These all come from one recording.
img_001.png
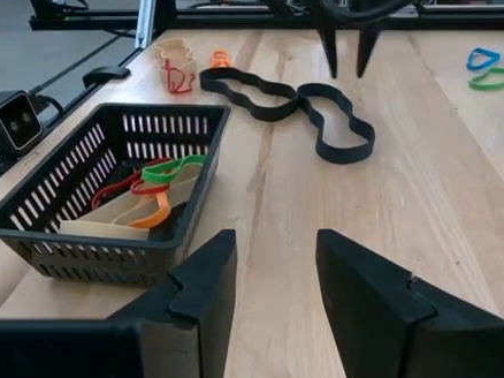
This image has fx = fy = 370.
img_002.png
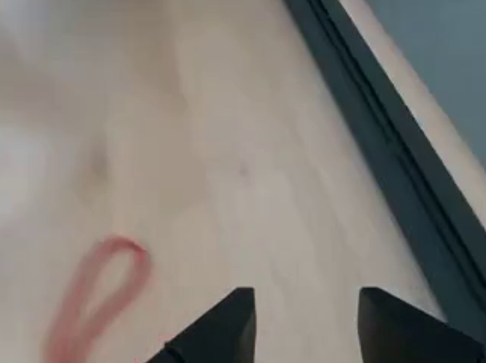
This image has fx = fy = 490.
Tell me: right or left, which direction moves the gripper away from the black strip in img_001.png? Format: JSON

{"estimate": "left"}

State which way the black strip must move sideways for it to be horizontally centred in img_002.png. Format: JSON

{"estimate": "left"}

